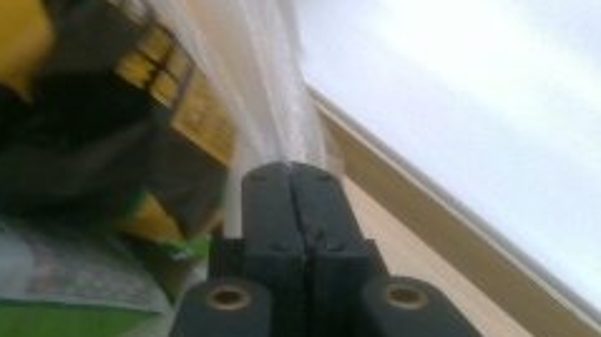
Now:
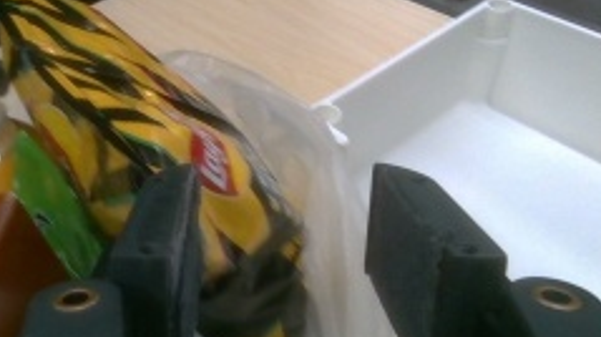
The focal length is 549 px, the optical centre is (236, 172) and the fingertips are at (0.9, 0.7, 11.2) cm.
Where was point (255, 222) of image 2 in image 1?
[5, 7]
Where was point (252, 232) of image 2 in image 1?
[0, 30]
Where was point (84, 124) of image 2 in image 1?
out of view
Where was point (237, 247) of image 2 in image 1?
out of view
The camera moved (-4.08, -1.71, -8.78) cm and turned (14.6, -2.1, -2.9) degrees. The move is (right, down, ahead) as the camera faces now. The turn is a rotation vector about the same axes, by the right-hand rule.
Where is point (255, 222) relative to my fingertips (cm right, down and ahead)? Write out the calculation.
Match in image 1: (5, 7)
Lens distortion: small
With the camera's turn undone = (5, 7) rotated by (-14.6, 2.1, 2.9) degrees = (43, 143)
Disparity in x = 43 − 255 = -212 px
Pixels from centre = 43 − 236 = -193 px
Depth = (focal length × move right − pixels from centre × move ahead) ÷ disparity = (549 × (-4.08) − (-193) × (-8.78)) ÷ (-212) = (-2239.92 − 1694.54) ÷ (-212) = -3934.46 ÷ (-212) = 18.6 cm
Right of the camera = (x − centre x) × depth ÷ focal length = (255 − 236) × 18.6 ÷ 549 = 0.6 cm
Down from the camera = (y − centre y) × depth ÷ focal length = (222 − 172) × 18.6 ÷ 549 = 1.7 cm
Offset = (right, down, depth) − fingertips = (0.6, 1.7, 18.6) − (0.9, 0.7, 11.2) = (-0.3, 1.0, 7.4) cm
Between the fingers? no
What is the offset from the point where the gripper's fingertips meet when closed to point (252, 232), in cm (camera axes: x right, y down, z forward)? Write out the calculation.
Match in image 1: (0, 30)
Lens distortion: small
With the camera's turn undone = (0, 30) rotated by (-14.6, 2.1, 2.9) degrees = (35, 163)
Disparity in x = 35 − 252 = -217 px
Pixels from centre = 35 − 236 = -201 px
Depth = (focal length × move right − pixels from centre × move ahead) ÷ disparity = (549 × (-4.08) − (-201) × (-8.78)) ÷ (-217) = (-2239.92 − 1764.78) ÷ (-217) = -4004.7 ÷ (-217) = 18.5 cm
Right of the camera = (x − centre x) × depth ÷ focal length = (252 − 236) × 18.5 ÷ 549 = 0.5 cm
Down from the camera = (y − centre y) × depth ÷ focal length = (232 − 172) × 18.5 ÷ 549 = 2.0 cm
Offset = (right, down, depth) − fingertips = (0.5, 2.0, 18.5) − (0.9, 0.7, 11.2) = (-0.4, 1.3, 7.3) cm
Between the fingers? no
